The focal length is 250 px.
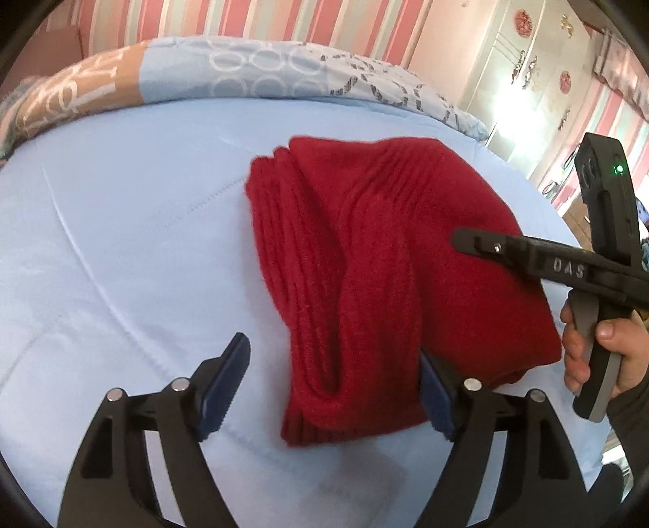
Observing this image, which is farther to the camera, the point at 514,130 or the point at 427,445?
the point at 514,130

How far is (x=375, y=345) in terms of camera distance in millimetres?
100

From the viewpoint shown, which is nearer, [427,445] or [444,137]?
[427,445]

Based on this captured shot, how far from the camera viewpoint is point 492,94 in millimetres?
945

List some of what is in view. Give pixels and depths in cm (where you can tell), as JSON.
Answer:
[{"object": "dark red knitted garment", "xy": [365, 260], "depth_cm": 12.5}, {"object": "white wardrobe", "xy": [527, 73]}, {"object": "light blue bedspread", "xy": [122, 252], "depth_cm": 15.7}]

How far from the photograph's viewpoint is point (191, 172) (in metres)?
0.244

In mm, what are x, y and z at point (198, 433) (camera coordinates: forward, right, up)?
(55, -38, -50)

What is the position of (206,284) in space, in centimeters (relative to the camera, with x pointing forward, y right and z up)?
(16.2, -8.3, -1.2)

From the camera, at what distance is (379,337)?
0.102 metres

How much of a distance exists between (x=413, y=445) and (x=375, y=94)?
76.0 cm

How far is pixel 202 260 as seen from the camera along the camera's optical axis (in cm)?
17.4

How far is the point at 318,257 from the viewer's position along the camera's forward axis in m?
0.134

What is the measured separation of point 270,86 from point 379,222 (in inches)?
22.44

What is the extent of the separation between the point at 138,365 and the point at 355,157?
0.690ft

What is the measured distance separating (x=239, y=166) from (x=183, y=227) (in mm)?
119

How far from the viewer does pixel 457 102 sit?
1002mm

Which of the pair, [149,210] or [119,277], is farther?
[149,210]

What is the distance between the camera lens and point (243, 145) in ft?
1.009
